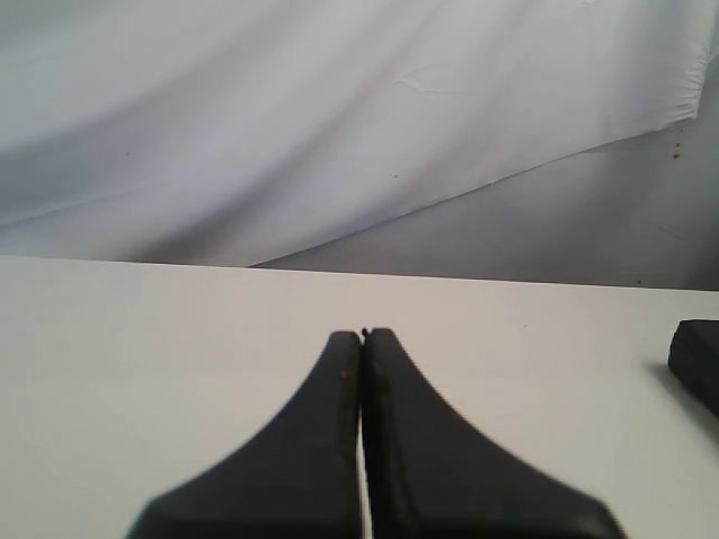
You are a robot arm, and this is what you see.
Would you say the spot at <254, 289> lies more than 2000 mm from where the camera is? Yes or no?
No
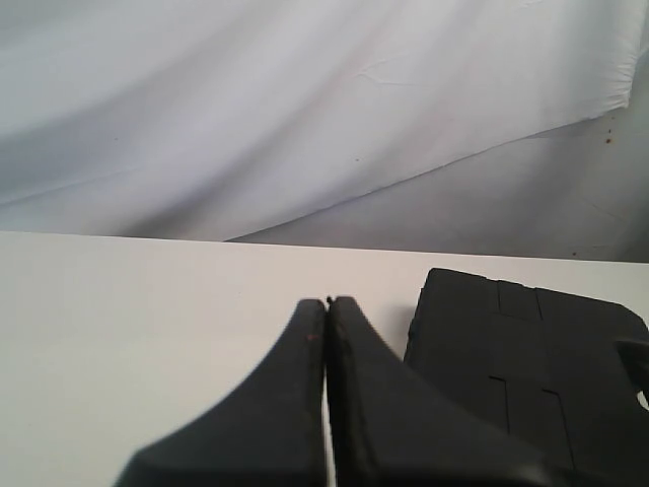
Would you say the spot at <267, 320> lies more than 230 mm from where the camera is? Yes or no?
Yes
